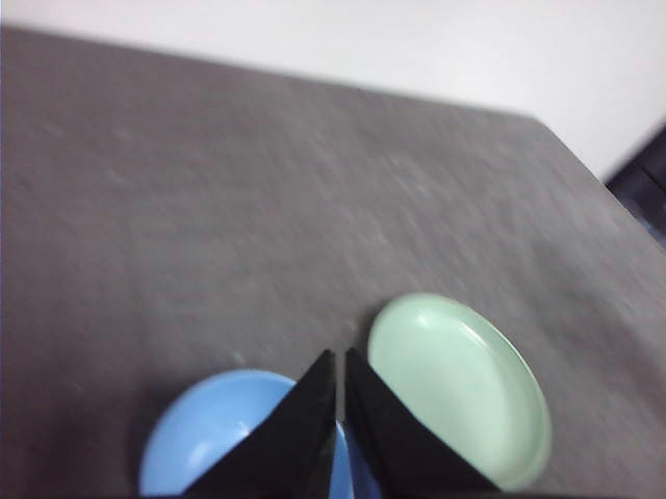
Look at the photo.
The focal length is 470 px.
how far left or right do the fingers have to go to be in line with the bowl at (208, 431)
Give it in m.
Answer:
It comes to 0.097 metres to the left.
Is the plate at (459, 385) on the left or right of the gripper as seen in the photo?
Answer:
Right!
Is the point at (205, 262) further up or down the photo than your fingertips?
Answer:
In the photo, the point at (205, 262) appears further up.
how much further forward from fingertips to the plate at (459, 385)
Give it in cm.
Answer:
29.9 centimetres in the pointing direction.
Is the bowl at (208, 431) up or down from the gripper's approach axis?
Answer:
In the gripper's frame, the vertical direction toward the bowl at (208, 431) is down.
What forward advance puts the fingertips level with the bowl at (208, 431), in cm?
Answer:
Looks like 17.2 centimetres.
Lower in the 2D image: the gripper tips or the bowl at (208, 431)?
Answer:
In the 2D image, the bowl at (208, 431) appears lower than the gripper tips.
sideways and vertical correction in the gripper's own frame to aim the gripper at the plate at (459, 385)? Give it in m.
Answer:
Go 0.120 metres to the right and 0.227 metres down.
